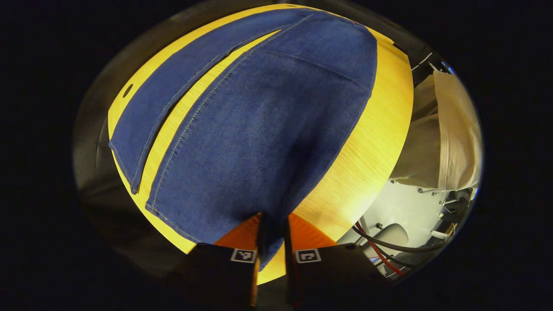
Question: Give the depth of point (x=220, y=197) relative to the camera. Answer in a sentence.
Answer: The camera sees point (x=220, y=197) at a depth of 5.9 in.

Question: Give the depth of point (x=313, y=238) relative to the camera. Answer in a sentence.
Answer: The camera sees point (x=313, y=238) at a depth of 3.4 in.

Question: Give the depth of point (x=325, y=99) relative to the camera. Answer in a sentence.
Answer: The camera sees point (x=325, y=99) at a depth of 5.8 in.

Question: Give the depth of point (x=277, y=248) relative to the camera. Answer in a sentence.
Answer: The camera sees point (x=277, y=248) at a depth of 5.5 in.

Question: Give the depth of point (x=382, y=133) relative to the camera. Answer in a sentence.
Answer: The camera sees point (x=382, y=133) at a depth of 5.8 in.

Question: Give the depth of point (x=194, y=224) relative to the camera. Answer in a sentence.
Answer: The camera sees point (x=194, y=224) at a depth of 5.9 in.

